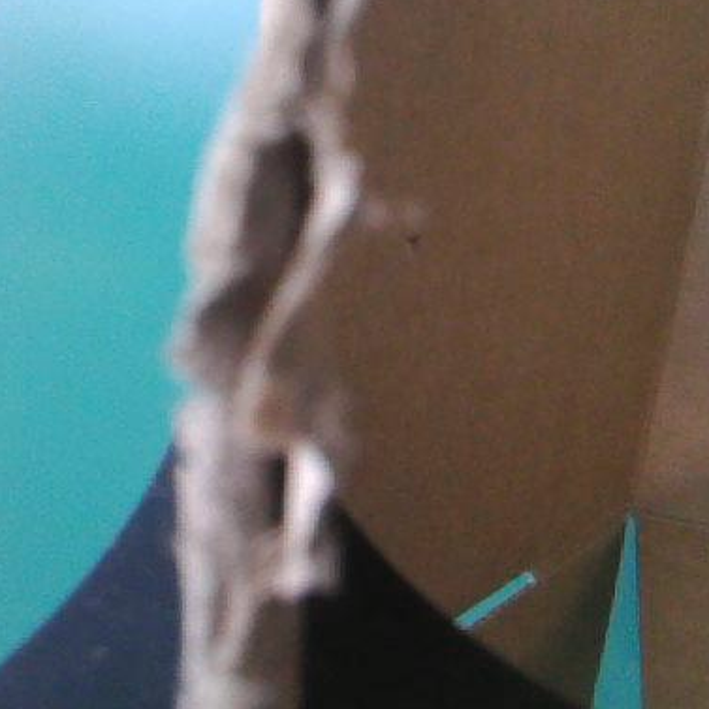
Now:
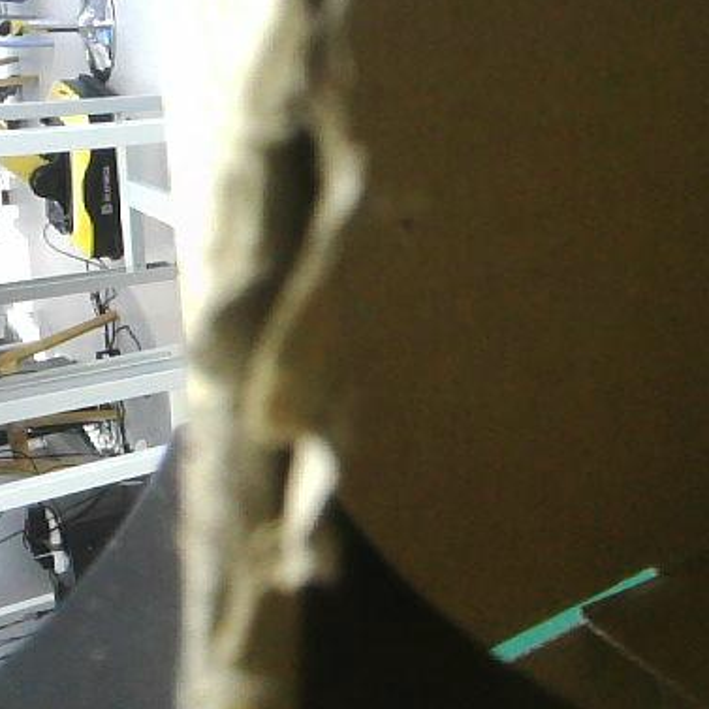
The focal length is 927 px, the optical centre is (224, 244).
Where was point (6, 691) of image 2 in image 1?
on the gripper
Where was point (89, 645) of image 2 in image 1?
on the gripper
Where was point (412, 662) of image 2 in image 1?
on the gripper
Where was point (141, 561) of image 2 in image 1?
on the gripper
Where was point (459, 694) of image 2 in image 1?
on the gripper
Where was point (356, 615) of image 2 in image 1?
on the gripper
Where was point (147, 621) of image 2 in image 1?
on the gripper
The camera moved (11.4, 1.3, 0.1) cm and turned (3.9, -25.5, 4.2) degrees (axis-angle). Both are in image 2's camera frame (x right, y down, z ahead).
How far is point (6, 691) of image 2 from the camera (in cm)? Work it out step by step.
Same point in image 1: it moves with the camera, so can't triangulate
Estimated depth ≈ 6.5 cm
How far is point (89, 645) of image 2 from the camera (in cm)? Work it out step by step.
Same point in image 1: it moves with the camera, so can't triangulate
Estimated depth ≈ 7.1 cm
